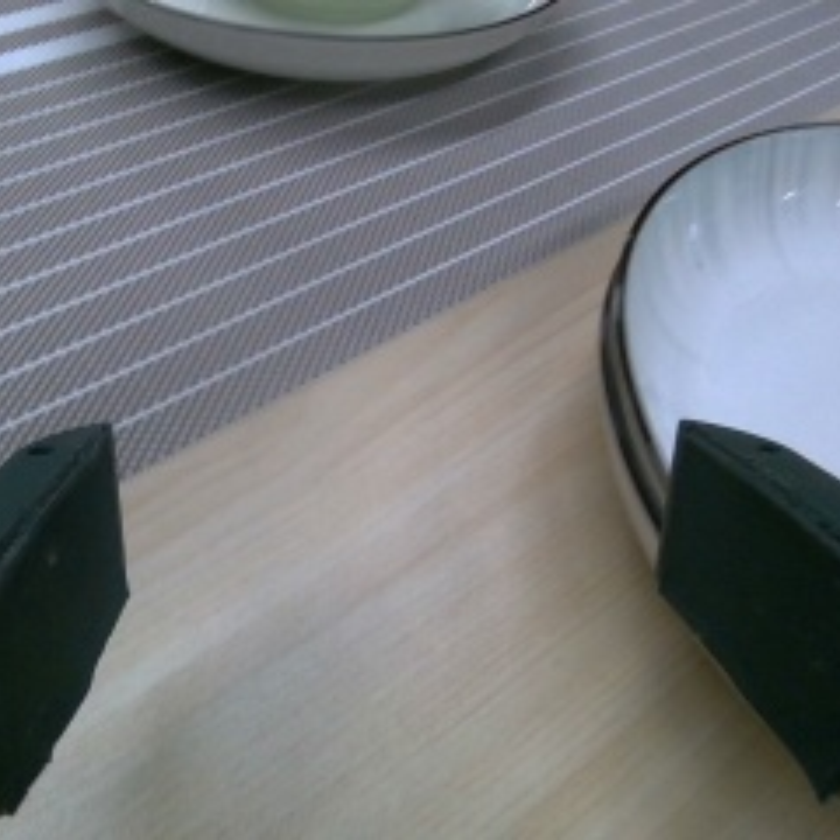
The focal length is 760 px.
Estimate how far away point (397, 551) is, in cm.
15.4
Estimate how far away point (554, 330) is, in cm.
19.2
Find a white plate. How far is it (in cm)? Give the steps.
Position in the image: (260, 40)
Edge pixels: (162, 40), (516, 40)
Apparent span = 516 − 162 = 354 px
Physical span ≈ 10.5 cm
Distance from the camera = focal length × physical span ÷ apparent span = 760 × 10.5 ÷ 354 = 22.5 cm
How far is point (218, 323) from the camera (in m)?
0.185
